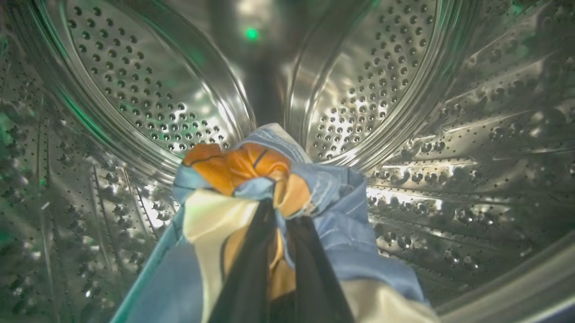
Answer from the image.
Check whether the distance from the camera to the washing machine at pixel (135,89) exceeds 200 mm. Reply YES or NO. YES
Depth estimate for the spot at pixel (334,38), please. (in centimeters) 27.3 cm
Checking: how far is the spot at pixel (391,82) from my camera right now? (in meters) 0.319 m
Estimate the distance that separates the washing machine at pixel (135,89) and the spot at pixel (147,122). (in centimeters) 4.7 cm
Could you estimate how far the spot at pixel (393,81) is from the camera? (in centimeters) 31.8 cm
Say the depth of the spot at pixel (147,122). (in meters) 0.320 m
